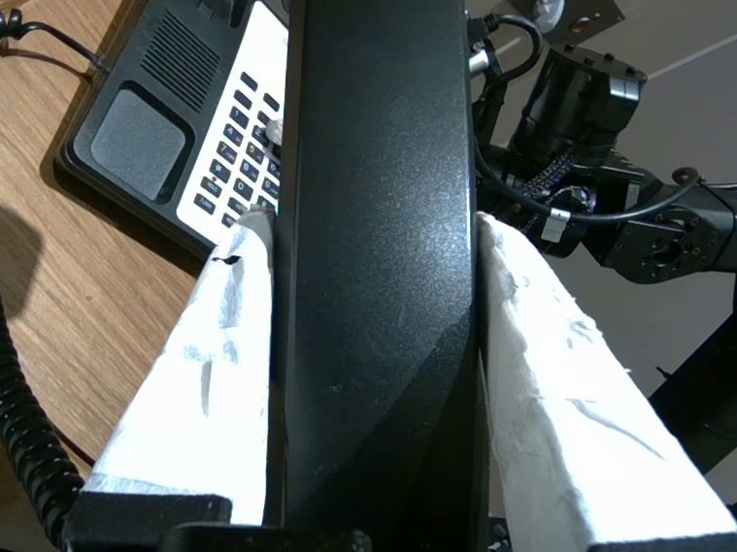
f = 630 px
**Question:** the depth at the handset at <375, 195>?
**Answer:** 10.4 cm

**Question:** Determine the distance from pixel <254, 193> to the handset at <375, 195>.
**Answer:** 32.3 cm

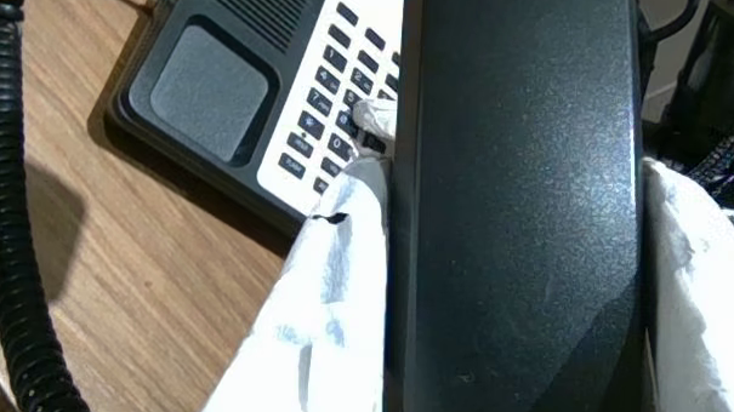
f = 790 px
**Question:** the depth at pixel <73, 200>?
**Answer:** 35.0 cm

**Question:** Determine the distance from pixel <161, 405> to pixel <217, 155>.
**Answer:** 11.6 cm

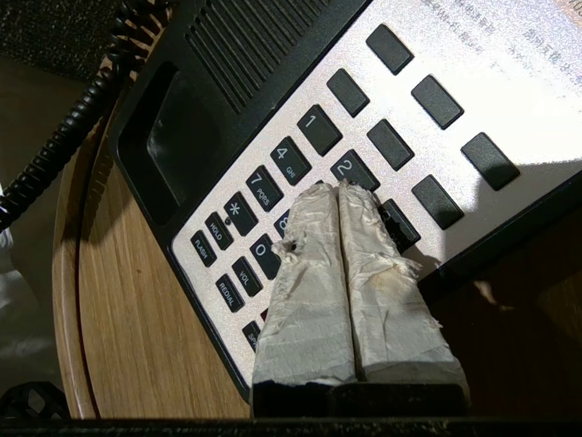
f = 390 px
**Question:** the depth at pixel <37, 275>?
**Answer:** 44.4 cm

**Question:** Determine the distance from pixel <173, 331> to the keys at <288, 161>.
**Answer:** 13.8 cm

